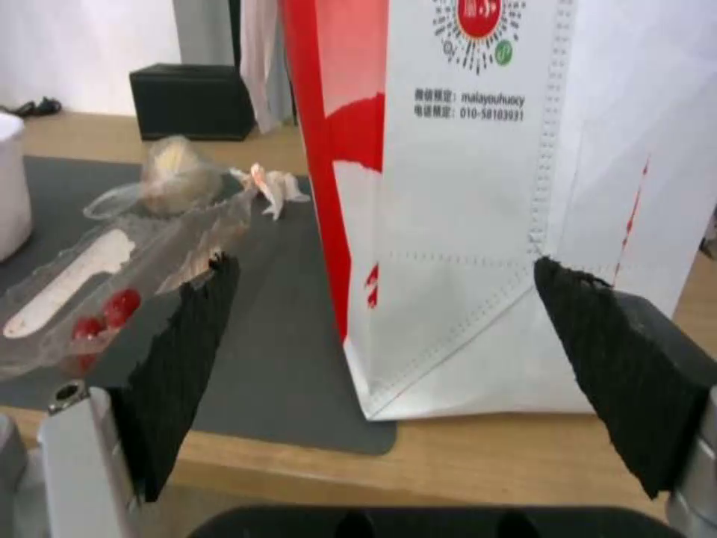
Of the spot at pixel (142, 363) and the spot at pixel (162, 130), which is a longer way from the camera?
The spot at pixel (162, 130)

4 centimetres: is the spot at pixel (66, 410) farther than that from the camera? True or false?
True

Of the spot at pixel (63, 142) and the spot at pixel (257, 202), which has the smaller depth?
The spot at pixel (257, 202)

